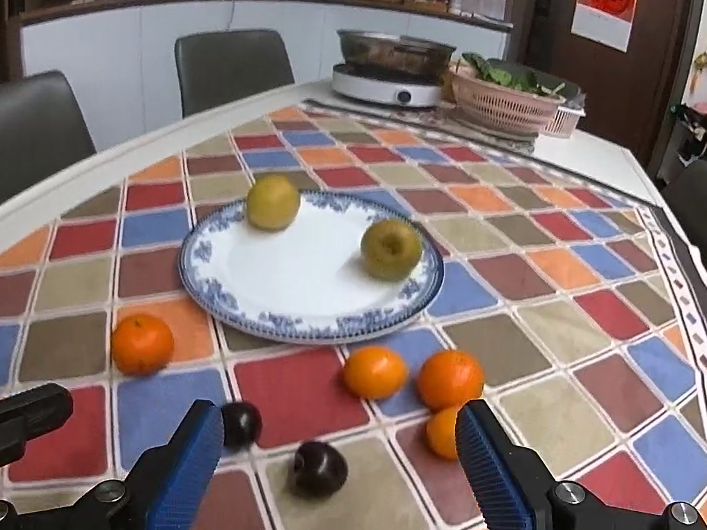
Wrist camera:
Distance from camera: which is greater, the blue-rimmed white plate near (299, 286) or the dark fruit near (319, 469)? The blue-rimmed white plate.
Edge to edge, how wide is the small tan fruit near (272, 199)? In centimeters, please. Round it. ~5 centimeters.
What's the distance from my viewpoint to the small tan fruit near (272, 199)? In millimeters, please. ~365 millimeters.
